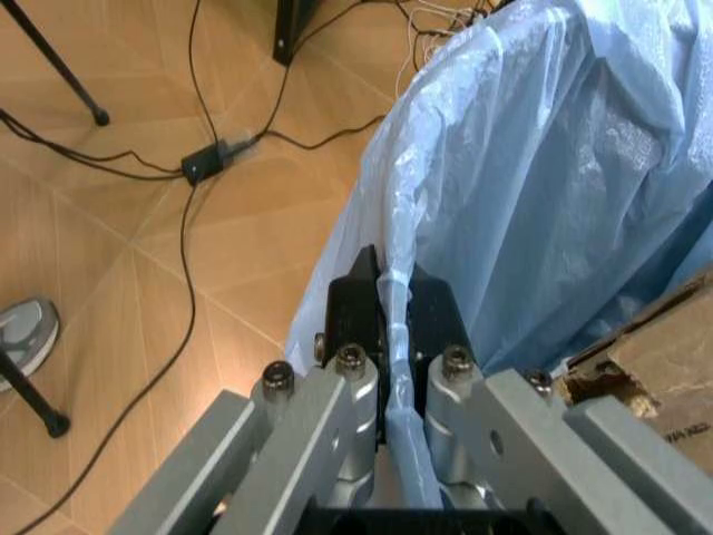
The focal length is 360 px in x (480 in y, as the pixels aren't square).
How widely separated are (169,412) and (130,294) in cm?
22.0

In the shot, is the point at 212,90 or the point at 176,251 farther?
the point at 212,90

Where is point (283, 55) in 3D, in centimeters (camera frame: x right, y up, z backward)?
(-22.7, 51.6, -114.6)

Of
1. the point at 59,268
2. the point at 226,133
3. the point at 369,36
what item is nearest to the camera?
the point at 59,268

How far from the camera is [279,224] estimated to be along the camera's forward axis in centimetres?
95.4

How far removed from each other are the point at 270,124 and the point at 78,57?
522 millimetres

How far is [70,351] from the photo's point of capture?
2.343ft

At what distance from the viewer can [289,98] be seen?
3.702 ft

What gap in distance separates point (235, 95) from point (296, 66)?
0.233m

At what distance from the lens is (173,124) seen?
976mm

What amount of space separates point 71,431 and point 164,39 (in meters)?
0.854

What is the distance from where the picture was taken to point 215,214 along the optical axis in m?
0.912

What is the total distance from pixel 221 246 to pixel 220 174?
17.0cm

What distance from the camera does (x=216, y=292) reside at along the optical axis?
842 mm

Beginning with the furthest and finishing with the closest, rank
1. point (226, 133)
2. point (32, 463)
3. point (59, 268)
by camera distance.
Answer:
point (226, 133), point (59, 268), point (32, 463)

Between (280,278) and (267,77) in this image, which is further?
(267,77)

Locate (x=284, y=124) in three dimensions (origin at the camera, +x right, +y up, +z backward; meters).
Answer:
(-0.211, 0.331, -1.085)

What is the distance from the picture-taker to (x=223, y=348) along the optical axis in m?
0.800

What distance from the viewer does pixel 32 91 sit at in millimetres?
896

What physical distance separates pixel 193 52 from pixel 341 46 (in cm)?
50.1

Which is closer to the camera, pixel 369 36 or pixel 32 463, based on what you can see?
pixel 32 463

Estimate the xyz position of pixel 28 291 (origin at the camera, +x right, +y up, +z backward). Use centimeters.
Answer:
(-66.9, -3.2, -73.0)

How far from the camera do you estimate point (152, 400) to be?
0.724 meters
